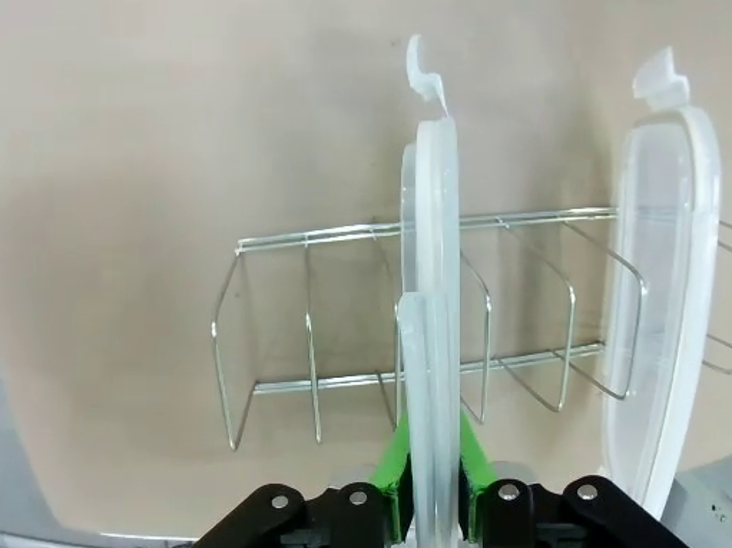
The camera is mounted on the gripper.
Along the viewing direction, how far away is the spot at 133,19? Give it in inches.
9.7
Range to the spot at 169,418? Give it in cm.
31.0
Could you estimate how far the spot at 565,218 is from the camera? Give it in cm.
29.6
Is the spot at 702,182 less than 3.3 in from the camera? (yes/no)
no
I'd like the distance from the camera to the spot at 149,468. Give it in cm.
31.9
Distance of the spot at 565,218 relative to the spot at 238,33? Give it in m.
0.217
